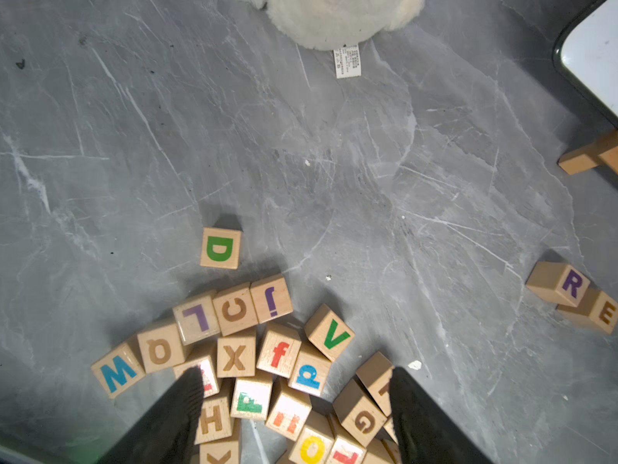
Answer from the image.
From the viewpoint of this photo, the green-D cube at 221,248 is 0.201 meters away.
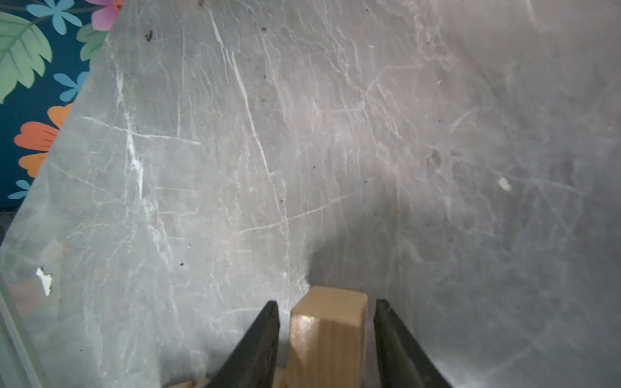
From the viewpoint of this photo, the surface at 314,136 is 0.121 meters away.
